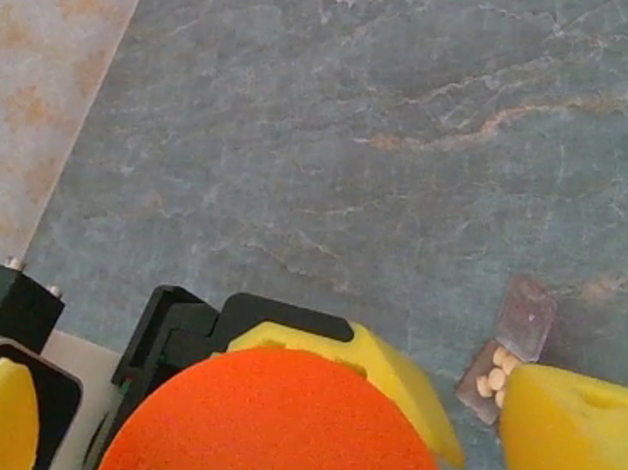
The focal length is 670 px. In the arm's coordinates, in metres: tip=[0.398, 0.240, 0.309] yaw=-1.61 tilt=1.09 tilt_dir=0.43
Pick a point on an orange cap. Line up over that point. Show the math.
Orange cap: at (266, 453)
Going straight down, the gripper lands at: (274, 396)
Gap right in the image ~ -0.001 m
Gap up in the image ~ -0.008 m
Image right, in the arm's axes = (cos(yaw), sin(yaw)) = (cos(-1.61), sin(-1.61)) = (-0.039, -0.999)
Image up, in the arm's axes = (-sin(yaw), cos(yaw)) = (0.999, -0.039)
Move = gap right * image right + gap up * image up = -0.001 * (-0.039, -0.999) + (-0.008) * (0.999, -0.039) = (-0.008, 0.001) m
Target = tip + move = (0.398, 0.240) + (-0.008, 0.001) = (0.390, 0.241) m
Length of the move = sqrt((-0.008)**2 + 0.001**2) = 0.008 m
Lined up to begin with (within 0.02 m)? 0.008 < 0.02, so yes
